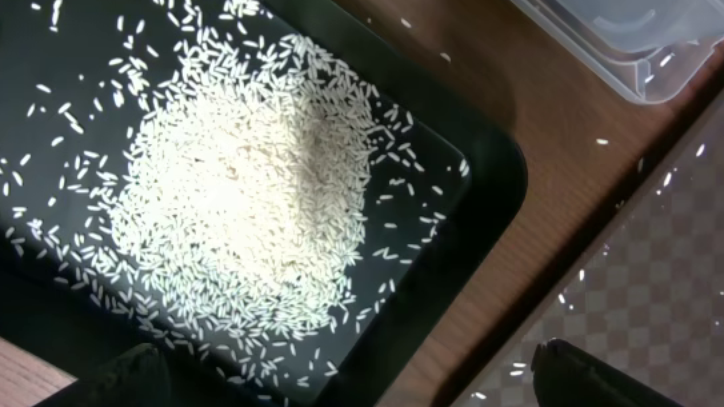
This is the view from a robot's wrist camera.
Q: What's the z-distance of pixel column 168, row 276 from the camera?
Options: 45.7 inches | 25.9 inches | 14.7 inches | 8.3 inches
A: 8.3 inches
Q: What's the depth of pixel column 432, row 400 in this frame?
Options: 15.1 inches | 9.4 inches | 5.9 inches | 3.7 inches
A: 9.4 inches
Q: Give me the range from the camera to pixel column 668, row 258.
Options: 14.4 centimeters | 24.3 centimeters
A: 24.3 centimeters
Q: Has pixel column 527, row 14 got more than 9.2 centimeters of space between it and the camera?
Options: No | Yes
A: Yes
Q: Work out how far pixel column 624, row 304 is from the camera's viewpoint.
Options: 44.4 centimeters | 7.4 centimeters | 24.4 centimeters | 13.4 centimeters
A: 24.4 centimeters
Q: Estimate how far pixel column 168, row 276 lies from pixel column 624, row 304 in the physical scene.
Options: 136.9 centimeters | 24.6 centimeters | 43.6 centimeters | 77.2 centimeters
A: 24.6 centimeters
